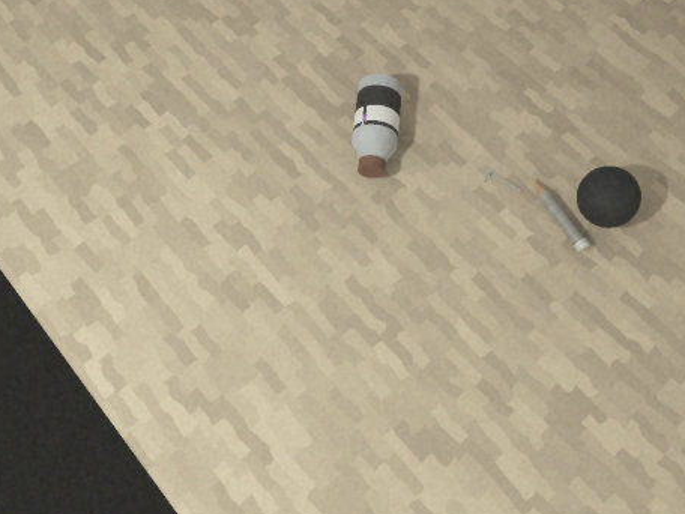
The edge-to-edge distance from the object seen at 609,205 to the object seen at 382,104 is 203 mm.
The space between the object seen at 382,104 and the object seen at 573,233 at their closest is 156 mm.
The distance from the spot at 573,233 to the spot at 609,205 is 54 mm.
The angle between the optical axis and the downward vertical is 22 deg.
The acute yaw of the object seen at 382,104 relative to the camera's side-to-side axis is 84 deg.
